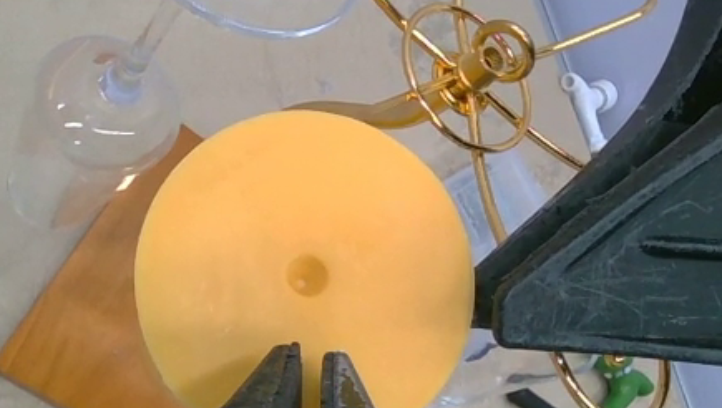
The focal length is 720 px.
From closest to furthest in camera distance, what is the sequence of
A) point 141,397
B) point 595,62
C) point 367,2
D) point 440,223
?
1. point 440,223
2. point 141,397
3. point 367,2
4. point 595,62

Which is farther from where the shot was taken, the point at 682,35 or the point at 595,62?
the point at 595,62

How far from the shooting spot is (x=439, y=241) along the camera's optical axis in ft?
0.542

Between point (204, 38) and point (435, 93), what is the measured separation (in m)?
0.383

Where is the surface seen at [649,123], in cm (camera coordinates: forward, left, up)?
(17.3, -6.9, 1.9)

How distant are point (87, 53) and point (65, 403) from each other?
0.788 ft

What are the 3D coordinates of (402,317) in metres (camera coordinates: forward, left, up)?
(0.159, -0.009, -0.026)

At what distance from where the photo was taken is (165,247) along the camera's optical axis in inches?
5.91

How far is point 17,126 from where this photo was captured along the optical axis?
0.478 meters

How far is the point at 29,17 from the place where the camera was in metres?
0.508

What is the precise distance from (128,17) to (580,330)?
49.4 centimetres

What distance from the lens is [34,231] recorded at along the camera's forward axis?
46.0 cm

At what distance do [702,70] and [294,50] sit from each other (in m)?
0.491

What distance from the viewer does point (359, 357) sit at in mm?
156

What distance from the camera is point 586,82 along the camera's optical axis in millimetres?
906

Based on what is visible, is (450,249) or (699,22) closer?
(450,249)

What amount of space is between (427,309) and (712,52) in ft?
0.308

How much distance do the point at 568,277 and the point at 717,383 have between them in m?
0.794

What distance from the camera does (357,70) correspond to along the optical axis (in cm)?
66.7

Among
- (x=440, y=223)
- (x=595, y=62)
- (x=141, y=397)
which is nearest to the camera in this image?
(x=440, y=223)

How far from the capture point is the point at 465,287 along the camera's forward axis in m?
0.164

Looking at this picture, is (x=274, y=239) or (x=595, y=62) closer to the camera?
(x=274, y=239)

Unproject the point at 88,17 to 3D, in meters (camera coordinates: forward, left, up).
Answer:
(0.535, 0.203, 0.138)
